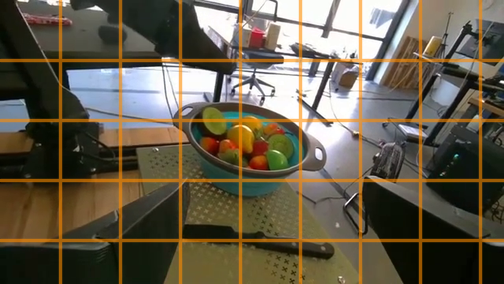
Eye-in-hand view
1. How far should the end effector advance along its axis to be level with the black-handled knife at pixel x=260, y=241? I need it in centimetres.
16
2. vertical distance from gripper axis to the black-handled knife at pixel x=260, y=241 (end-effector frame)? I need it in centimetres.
17 down
